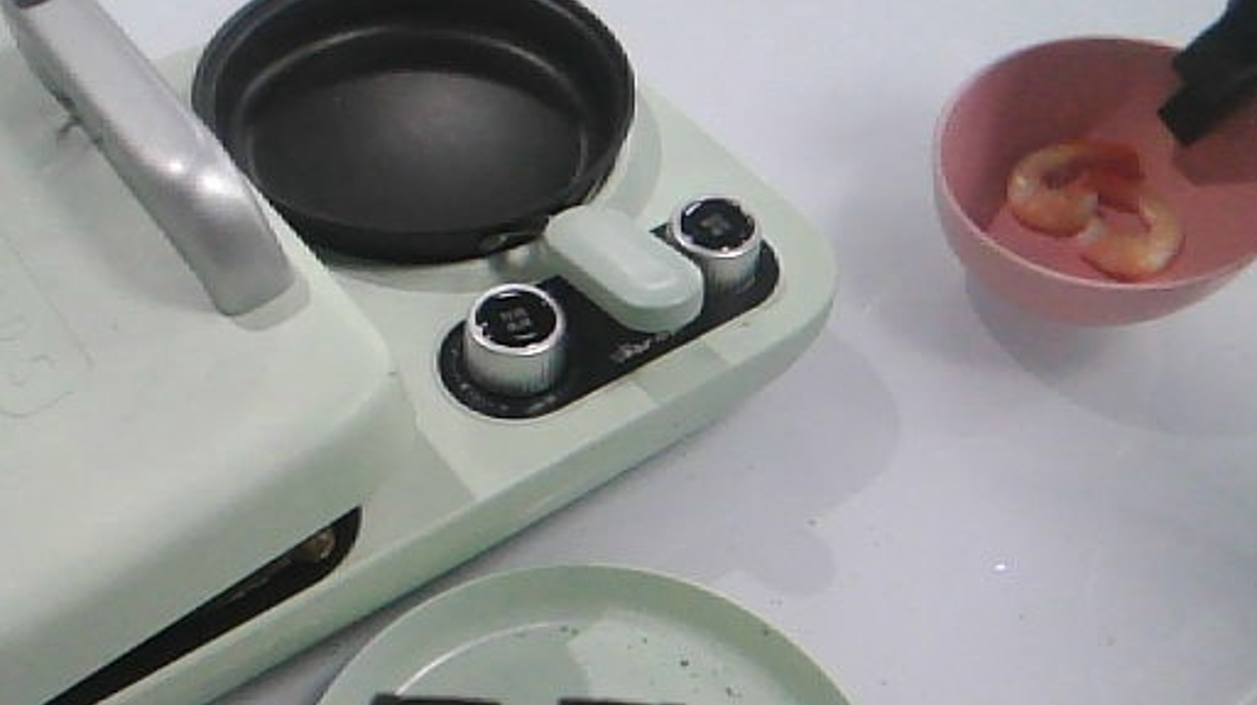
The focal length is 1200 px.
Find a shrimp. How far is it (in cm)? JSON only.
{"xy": [1054, 199], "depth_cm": 51.0}
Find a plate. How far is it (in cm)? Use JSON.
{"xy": [532, 640], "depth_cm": 40.6}
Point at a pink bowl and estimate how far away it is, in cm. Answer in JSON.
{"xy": [1054, 91], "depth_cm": 49.3}
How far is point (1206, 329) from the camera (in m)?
0.50
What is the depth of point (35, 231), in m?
0.35
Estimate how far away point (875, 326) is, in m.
0.50
